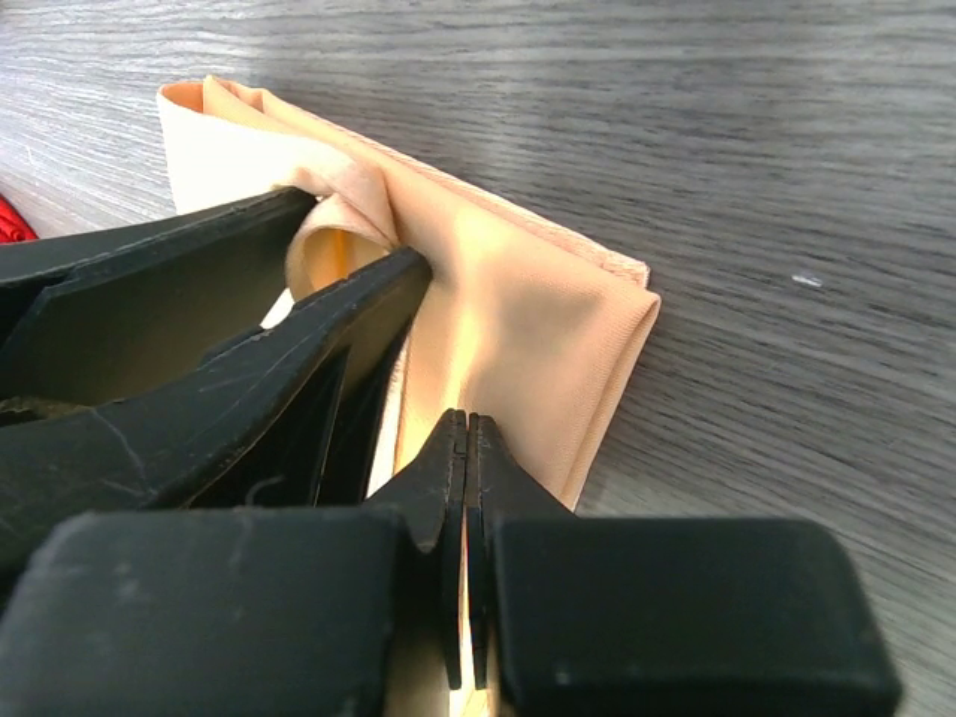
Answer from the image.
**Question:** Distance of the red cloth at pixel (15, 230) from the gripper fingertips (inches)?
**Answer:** 16.6 inches

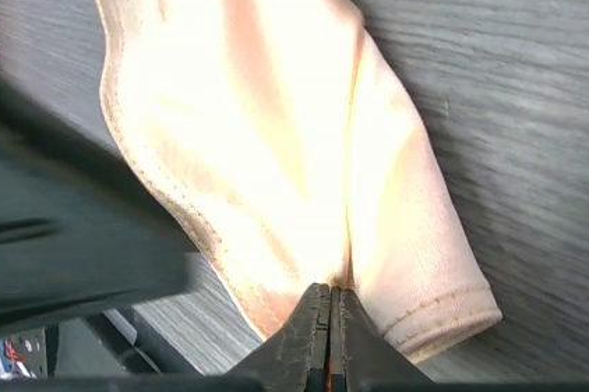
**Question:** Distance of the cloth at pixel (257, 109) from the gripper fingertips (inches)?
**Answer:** 2.2 inches

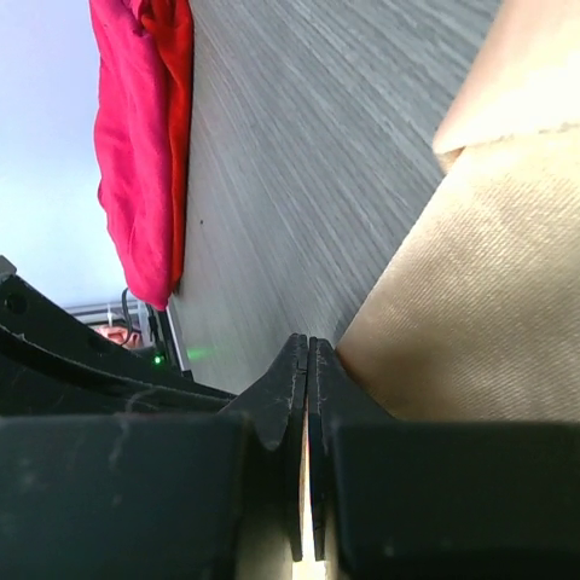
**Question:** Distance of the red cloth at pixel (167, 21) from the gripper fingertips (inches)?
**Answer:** 9.3 inches

